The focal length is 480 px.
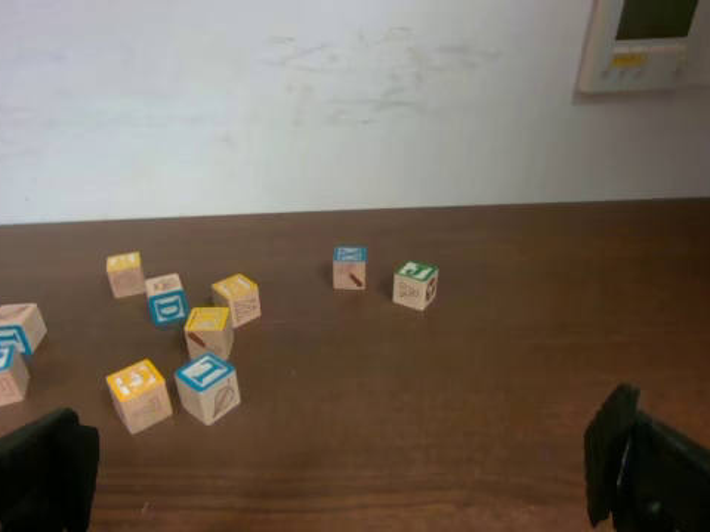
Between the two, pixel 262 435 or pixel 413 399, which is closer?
pixel 262 435

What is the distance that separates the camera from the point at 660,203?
692mm

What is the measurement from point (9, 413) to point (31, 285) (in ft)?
0.64

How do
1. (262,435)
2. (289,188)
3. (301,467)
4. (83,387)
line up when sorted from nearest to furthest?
(301,467), (262,435), (83,387), (289,188)

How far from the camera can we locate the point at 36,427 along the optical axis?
0.247 ft

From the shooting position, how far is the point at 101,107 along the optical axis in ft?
1.81

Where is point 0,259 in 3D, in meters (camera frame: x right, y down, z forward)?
(-0.410, -0.008, 0.520)

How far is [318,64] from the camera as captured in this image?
0.56 m

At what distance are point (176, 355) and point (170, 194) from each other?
0.997ft

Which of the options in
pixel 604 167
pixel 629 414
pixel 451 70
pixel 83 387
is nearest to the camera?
pixel 629 414

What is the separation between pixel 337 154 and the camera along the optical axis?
2.032 ft

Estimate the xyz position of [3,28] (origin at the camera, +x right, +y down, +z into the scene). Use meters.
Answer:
(-0.389, -0.264, 0.497)

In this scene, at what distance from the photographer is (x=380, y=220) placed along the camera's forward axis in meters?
0.63

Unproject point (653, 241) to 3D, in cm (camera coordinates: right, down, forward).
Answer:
(34.8, -2.9, 58.8)

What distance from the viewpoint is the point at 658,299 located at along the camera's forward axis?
477mm

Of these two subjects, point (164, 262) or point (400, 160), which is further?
point (400, 160)

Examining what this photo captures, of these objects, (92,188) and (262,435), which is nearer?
(262,435)

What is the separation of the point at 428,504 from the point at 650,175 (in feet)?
2.00

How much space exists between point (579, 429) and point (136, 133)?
555 mm

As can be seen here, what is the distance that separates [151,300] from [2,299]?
0.18 metres

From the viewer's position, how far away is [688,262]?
1.790ft

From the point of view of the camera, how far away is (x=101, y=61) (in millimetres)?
526

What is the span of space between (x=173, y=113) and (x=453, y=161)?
14.21 inches
